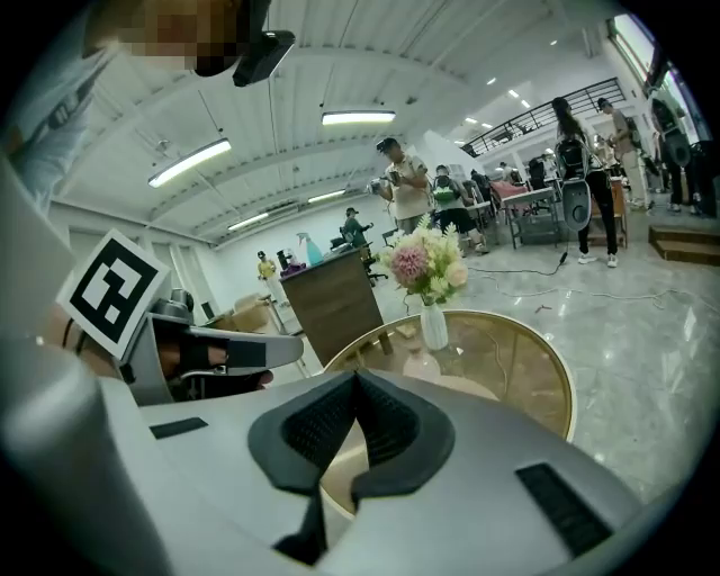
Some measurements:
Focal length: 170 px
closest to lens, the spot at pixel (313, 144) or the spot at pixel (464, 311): the spot at pixel (464, 311)
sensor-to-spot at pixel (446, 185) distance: 7.1 ft
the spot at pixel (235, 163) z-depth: 7.0 ft
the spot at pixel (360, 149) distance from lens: 10.5 ft
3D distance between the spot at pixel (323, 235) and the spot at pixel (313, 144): 8.7 ft
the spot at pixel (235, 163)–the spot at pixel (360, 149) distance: 8.4 ft
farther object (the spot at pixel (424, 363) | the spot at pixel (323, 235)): the spot at pixel (323, 235)
